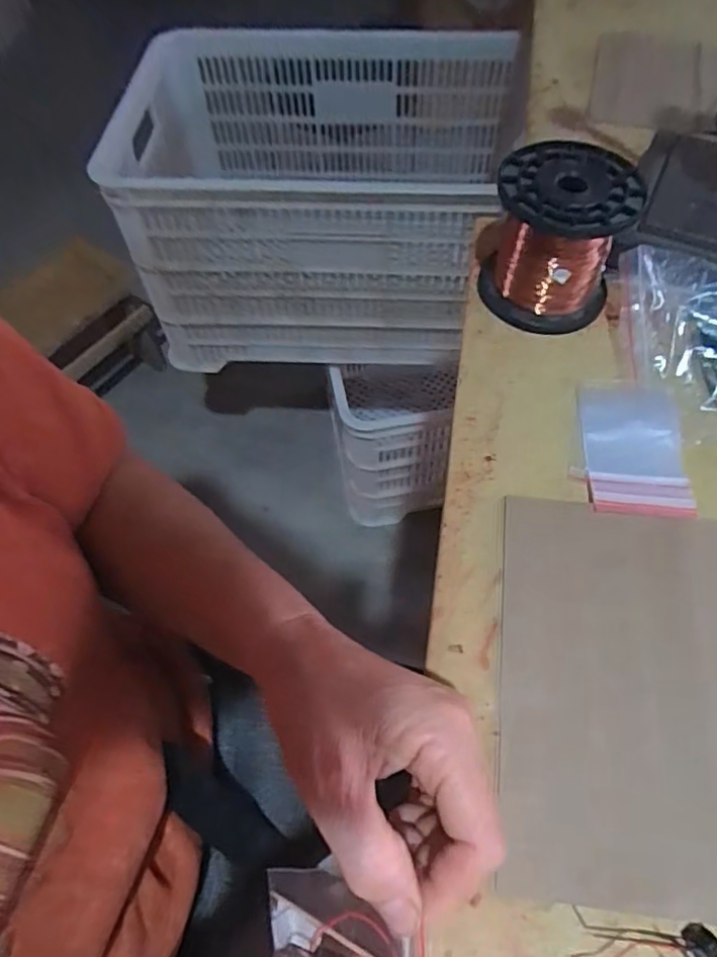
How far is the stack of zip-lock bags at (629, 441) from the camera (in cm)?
38.9
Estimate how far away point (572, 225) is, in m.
0.394
